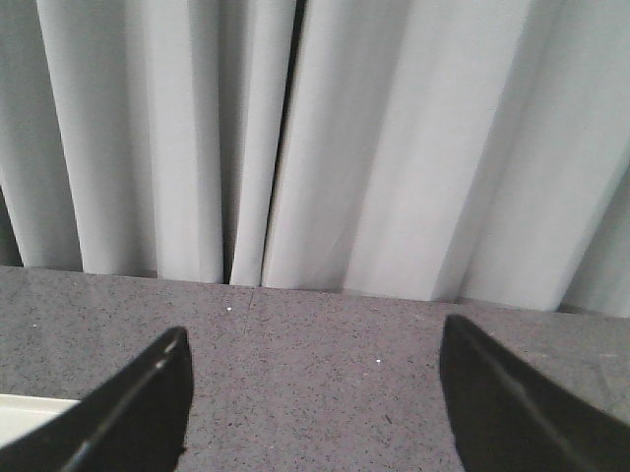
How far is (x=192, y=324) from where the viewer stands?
1.953 feet

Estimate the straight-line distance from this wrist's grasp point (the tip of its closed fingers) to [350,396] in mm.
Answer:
442

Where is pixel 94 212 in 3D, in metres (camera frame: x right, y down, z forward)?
(-0.275, -0.015, 0.614)

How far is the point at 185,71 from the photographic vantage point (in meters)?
0.500

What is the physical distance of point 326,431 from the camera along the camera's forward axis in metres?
0.491

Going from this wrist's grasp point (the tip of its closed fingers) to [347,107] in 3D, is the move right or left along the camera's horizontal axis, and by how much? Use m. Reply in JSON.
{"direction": "right", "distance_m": 0.038}

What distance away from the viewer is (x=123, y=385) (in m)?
0.085

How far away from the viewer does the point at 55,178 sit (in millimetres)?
625

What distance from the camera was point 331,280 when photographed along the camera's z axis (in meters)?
0.705

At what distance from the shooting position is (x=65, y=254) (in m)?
0.685

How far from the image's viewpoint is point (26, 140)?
58.3 cm

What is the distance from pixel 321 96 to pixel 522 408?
0.478m

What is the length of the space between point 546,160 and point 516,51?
0.161 metres

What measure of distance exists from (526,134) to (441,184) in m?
0.117

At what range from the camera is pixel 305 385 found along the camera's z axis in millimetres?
535

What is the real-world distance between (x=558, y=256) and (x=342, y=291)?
0.296m

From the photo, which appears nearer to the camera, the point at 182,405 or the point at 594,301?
the point at 182,405

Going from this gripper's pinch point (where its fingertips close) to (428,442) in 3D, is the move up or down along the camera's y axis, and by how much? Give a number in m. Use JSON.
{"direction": "down", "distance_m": 0.187}

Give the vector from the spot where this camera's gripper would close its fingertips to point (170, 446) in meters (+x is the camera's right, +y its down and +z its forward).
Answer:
(-0.031, 0.012, -0.021)

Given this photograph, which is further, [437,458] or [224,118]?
[224,118]

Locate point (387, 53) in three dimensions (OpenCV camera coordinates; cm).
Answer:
(8.2, -18.6, 53.1)

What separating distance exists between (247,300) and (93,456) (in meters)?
0.582

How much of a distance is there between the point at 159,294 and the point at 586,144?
0.552 metres

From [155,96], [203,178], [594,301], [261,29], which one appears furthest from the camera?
[594,301]

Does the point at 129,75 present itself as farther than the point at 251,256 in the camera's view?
No

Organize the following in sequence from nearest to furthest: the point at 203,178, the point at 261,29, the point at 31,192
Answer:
the point at 261,29, the point at 203,178, the point at 31,192

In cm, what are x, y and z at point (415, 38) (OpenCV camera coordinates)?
(11.1, -19.9, 52.1)
